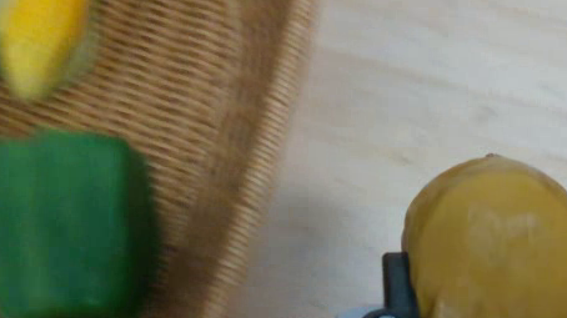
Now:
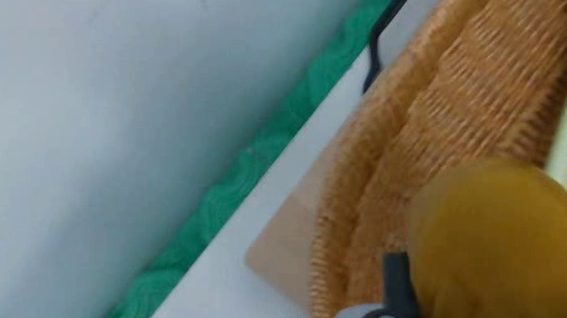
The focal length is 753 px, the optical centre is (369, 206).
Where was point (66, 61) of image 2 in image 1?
out of view
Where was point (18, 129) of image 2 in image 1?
out of view
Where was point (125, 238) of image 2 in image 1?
out of view
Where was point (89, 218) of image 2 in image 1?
out of view
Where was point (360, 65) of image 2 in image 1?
out of view
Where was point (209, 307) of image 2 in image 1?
out of view
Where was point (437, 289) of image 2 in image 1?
moved
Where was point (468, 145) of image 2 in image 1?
out of view
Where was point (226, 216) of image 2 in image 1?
out of view
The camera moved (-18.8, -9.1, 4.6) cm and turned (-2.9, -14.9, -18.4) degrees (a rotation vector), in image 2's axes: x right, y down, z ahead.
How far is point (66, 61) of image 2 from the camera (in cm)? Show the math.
In image 1: out of view, so can't triangulate
Depth ≈ 46.4 cm
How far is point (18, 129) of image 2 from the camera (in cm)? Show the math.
In image 1: out of view, so can't triangulate
Depth ≈ 46.5 cm
